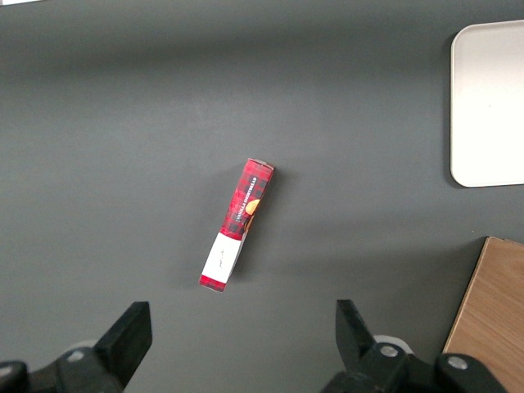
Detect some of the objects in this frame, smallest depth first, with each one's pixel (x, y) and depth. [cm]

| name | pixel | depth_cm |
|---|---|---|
| red plaid box | [256, 174] | 47.5 |
| white tray | [487, 60] | 51.2 |

